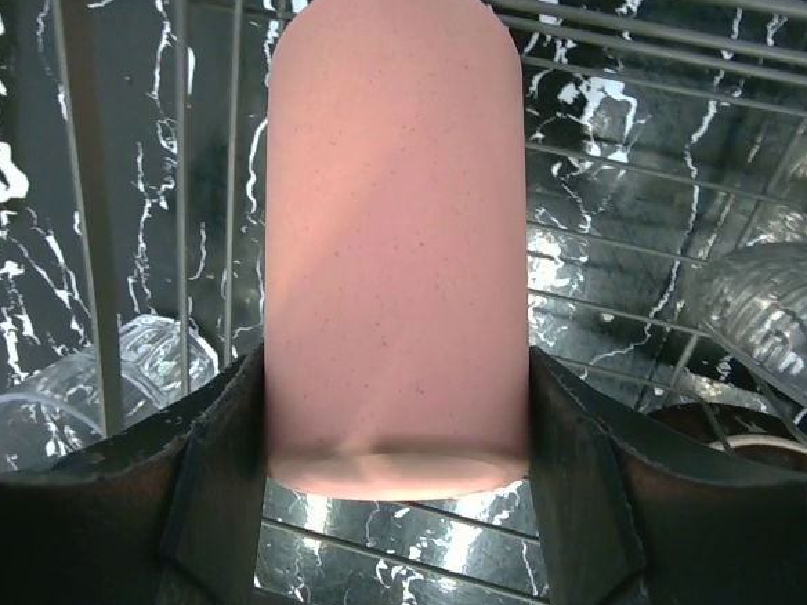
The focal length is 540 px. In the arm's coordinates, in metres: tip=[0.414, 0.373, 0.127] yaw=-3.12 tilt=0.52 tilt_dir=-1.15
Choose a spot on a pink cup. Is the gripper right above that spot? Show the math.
Pink cup: at (398, 330)
Where the gripper would land: (402, 355)
Gap right in the image ≈ 0.008 m
Gap up in the image ≈ 0.026 m
Image right, in the arm's axes = (cos(yaw), sin(yaw)) = (cos(-3.12), sin(-3.12)) = (-1.000, -0.022)
Image up, in the arm's axes = (-sin(yaw), cos(yaw)) = (0.022, -1.000)
Move = gap right * image right + gap up * image up = 0.008 * (-1.000, -0.022) + 0.026 * (0.022, -1.000) = (-0.007, -0.026) m
Target = tip + move = (0.414, 0.373) + (-0.007, -0.026) = (0.407, 0.347) m
Distance to move = sqrt((-0.007)^2 + (-0.026)^2) = 0.027 m
Lined up (within 0.02 m)? 0.027 >= 0.02, so no
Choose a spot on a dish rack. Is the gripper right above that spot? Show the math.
Dish rack: at (739, 202)
Where the gripper would land: (402, 355)
Gap right in the image ≈ 0.116 m
Gap up in the image ≈ 0.019 m
Image right, in the arm's axes = (cos(yaw), sin(yaw)) = (cos(-3.12), sin(-3.12)) = (-1.000, -0.022)
Image up, in the arm's axes = (-sin(yaw), cos(yaw)) = (0.022, -1.000)
Move = gap right * image right + gap up * image up = 0.116 * (-1.000, -0.022) + 0.019 * (0.022, -1.000) = (-0.116, -0.022) m
Target = tip + move = (0.414, 0.373) + (-0.116, -0.022) = (0.298, 0.351) m
Distance to move = sqrt((-0.116)^2 + (-0.022)^2) = 0.118 m
Lined up (within 0.02 m)? 0.118 >= 0.02, so no
